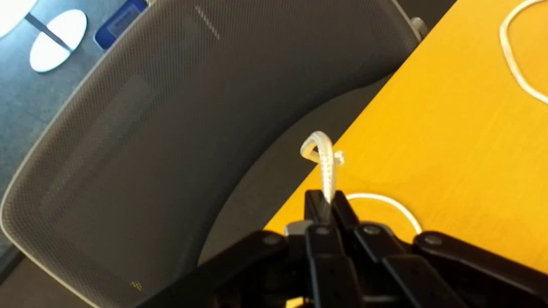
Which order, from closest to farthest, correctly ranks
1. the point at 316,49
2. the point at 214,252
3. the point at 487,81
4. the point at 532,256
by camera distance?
the point at 532,256
the point at 487,81
the point at 316,49
the point at 214,252

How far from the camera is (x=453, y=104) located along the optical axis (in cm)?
41.5

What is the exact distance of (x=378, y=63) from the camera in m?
0.49

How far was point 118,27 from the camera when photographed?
187.5 cm

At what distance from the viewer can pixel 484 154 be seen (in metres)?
0.38

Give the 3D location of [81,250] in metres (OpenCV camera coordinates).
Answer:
(-0.207, 0.104, 0.389)

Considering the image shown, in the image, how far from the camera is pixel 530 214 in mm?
343

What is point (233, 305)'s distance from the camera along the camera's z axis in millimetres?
100

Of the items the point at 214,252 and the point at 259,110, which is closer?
the point at 259,110

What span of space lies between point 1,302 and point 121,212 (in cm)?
201.6

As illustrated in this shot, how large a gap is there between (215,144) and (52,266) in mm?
244

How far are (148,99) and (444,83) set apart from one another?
331 millimetres

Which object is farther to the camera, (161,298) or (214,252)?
(214,252)

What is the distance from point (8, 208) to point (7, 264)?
189.5 centimetres

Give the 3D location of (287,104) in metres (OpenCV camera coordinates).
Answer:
(0.020, -0.073, 0.552)

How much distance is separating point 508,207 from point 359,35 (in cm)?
24.8

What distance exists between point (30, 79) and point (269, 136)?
255.3 cm

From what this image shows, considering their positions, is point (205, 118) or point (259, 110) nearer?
point (205, 118)

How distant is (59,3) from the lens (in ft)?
9.04

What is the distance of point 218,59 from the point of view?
436mm

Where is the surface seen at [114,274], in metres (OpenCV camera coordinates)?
(-0.184, 0.140, 0.417)

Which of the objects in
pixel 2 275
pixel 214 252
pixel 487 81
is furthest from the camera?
pixel 2 275

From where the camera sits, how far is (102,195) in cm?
40.3
